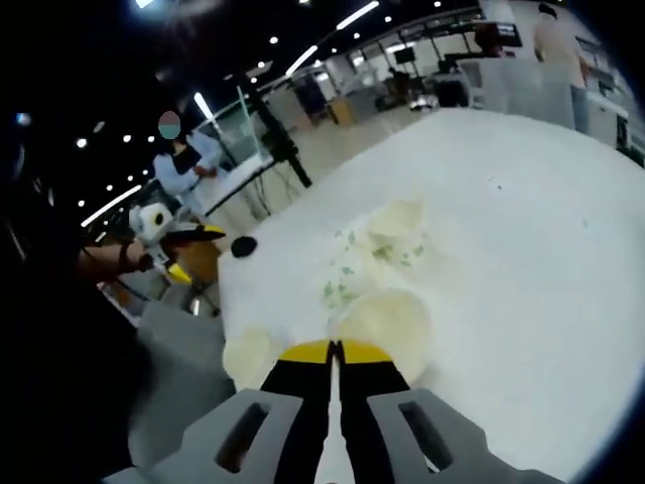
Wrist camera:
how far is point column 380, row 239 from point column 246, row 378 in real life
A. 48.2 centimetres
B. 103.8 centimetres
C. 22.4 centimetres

C.

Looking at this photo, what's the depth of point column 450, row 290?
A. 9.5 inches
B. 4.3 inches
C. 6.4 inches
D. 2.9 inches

A.

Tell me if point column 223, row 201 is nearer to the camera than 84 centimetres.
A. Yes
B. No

A.

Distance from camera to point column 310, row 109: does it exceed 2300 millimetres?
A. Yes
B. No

A.

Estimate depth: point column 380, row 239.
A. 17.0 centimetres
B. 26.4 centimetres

B.

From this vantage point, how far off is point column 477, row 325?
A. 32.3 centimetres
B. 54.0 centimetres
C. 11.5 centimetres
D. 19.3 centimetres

D.

